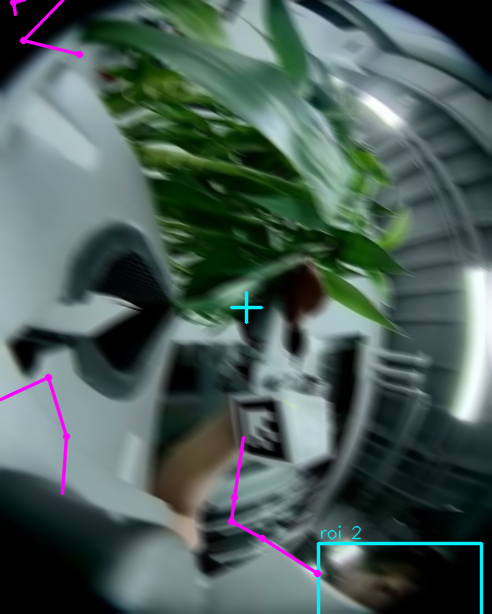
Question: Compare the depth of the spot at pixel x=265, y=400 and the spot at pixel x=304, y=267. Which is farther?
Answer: The spot at pixel x=304, y=267

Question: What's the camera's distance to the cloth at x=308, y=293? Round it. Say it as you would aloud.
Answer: Sixteen centimetres

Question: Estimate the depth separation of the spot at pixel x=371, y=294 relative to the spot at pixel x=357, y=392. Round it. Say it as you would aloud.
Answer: Twenty-four centimetres

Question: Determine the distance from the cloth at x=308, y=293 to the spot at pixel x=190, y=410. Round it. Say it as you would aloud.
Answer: Seventy-two centimetres

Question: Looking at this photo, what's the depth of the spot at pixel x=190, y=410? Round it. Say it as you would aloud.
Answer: Fifty-six centimetres

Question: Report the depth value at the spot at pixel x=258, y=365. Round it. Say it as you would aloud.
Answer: Thirteen centimetres

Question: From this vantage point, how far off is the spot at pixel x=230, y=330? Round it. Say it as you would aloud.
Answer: Fifty-seven centimetres

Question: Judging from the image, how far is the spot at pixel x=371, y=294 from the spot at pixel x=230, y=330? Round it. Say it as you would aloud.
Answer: One hundred forty-two centimetres

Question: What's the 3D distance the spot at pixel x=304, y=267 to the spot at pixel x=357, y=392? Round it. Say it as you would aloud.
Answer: One hundred thirty-six centimetres

